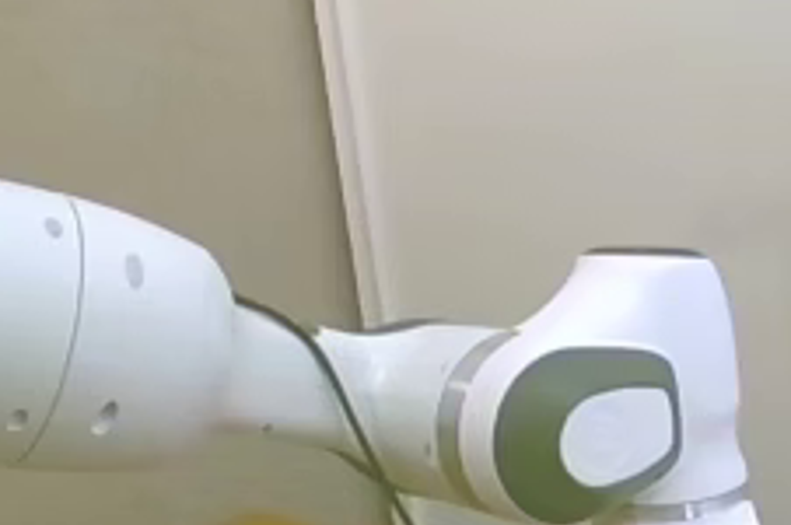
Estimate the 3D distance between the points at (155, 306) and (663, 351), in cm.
27.8
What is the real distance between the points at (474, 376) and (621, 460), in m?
0.08
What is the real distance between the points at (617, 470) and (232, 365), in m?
0.20
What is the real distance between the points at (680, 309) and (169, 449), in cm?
28.1
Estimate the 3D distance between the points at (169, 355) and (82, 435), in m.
0.04
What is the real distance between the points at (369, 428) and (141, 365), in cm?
22.6
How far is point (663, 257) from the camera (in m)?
0.69
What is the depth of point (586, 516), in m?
0.66
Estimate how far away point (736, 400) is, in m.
0.72
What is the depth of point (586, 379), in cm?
64.0
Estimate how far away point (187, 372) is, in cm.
51.9
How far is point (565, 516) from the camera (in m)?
0.65
